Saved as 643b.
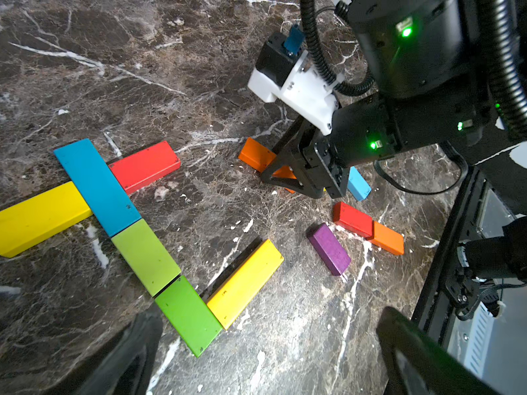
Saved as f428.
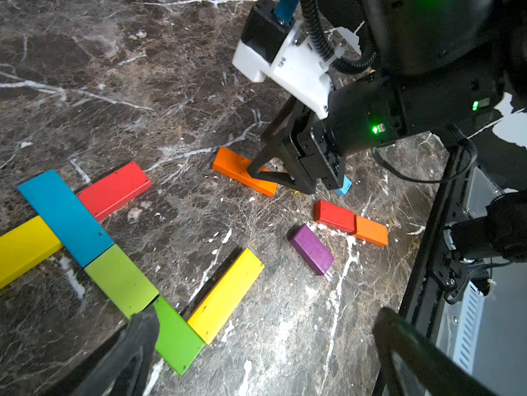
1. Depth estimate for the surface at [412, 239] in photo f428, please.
about 15.4in
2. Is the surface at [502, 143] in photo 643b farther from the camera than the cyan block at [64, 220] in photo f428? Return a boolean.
true
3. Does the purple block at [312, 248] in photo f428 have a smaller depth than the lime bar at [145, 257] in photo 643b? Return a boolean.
false
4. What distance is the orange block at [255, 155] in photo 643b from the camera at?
about 11.3in
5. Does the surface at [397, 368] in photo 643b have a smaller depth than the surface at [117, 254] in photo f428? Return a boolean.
true
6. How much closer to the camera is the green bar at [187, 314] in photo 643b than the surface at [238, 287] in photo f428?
1.5in
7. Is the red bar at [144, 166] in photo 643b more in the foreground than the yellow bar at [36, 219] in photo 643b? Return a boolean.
false
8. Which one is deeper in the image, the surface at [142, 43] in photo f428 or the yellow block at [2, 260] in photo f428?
the surface at [142, 43] in photo f428
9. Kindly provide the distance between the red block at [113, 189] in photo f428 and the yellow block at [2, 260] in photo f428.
about 3.6in
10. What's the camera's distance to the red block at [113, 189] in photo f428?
about 8.7in
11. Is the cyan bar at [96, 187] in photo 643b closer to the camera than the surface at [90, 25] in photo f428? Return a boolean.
true
